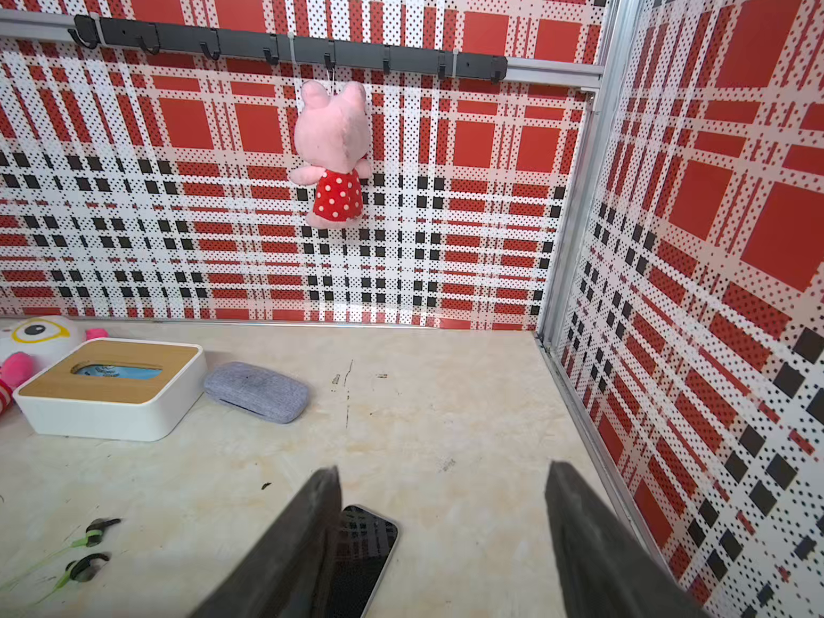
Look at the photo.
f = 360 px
Question: State the lateral offset of the phone with respect to the gripper tips. Answer in mm. Return JSON. Positive means left.
Answer: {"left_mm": 80}

Question: Tool tip moves 300 mm along its heading. Still short of the phone afterwards? Return JSON.
Answer: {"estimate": false}

